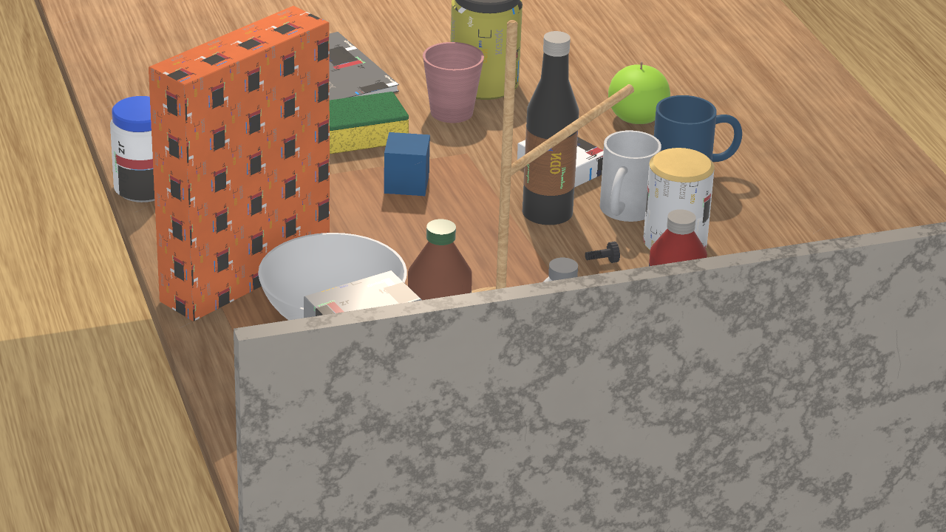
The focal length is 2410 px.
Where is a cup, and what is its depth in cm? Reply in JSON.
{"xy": [452, 80], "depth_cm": 298.6}
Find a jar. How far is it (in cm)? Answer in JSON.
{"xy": [132, 149], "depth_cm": 280.0}
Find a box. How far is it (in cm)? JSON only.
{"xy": [239, 156], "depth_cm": 258.3}
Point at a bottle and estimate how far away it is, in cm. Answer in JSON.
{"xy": [543, 123], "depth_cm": 275.8}
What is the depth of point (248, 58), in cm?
253.4
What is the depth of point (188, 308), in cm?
262.9
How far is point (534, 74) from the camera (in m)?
3.146
